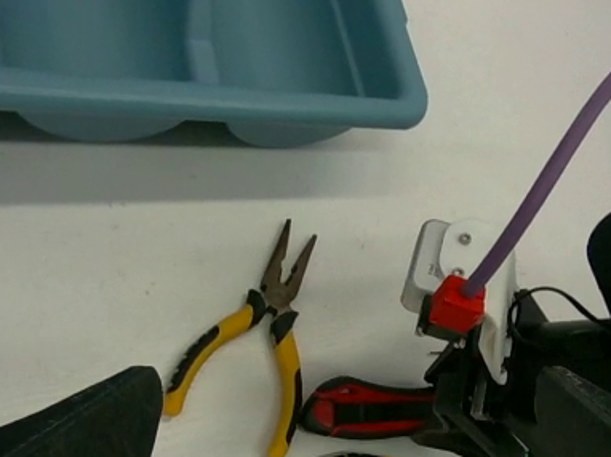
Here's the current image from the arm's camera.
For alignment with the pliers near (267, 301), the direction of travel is left.
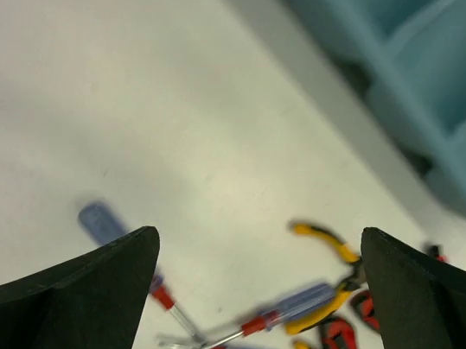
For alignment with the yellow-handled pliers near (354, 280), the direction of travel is right.
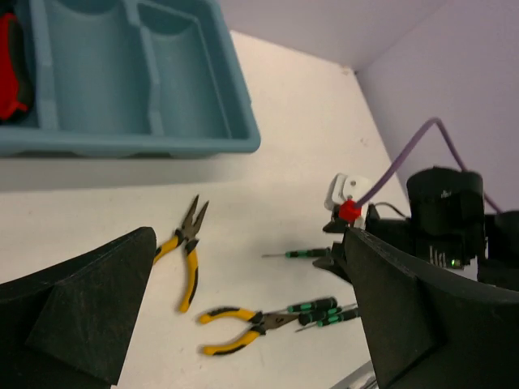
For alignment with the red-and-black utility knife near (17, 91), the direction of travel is left.
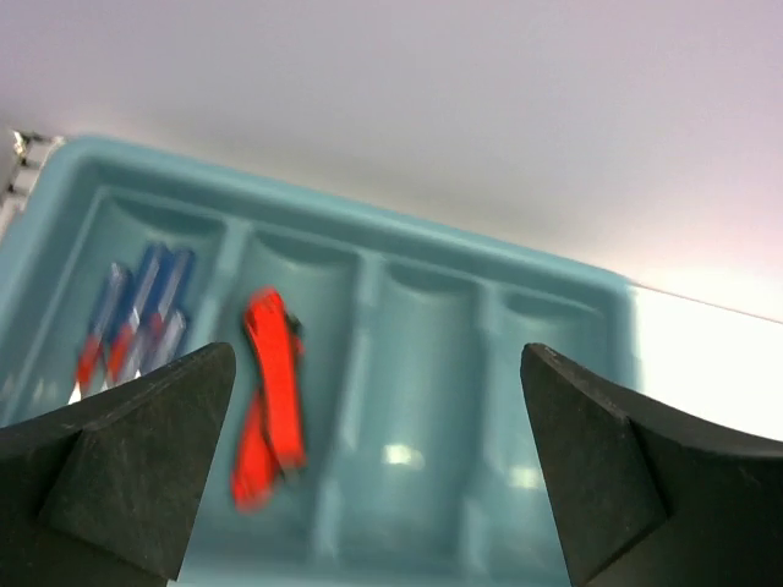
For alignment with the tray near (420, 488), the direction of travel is right.
